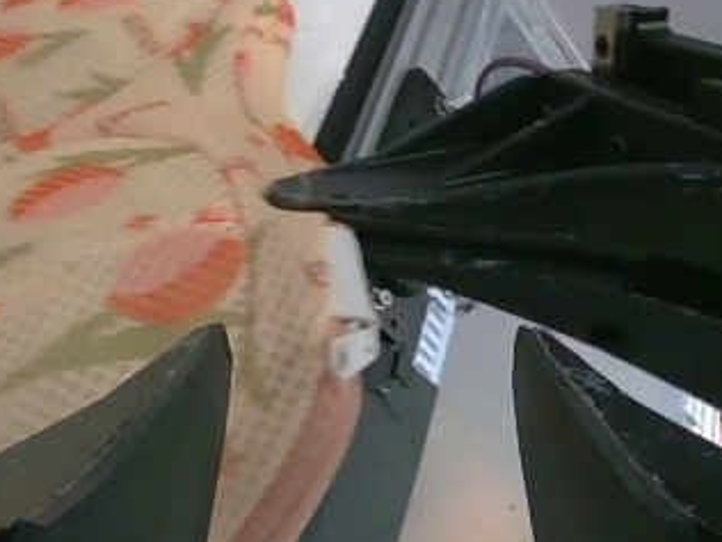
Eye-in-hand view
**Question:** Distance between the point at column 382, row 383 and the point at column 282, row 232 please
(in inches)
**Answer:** It's about 14.7in.

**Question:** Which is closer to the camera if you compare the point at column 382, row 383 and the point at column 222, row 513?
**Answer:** Pretty sure it's the point at column 222, row 513.

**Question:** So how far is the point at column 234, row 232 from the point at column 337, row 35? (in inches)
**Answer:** Around 16.6in, point to point.

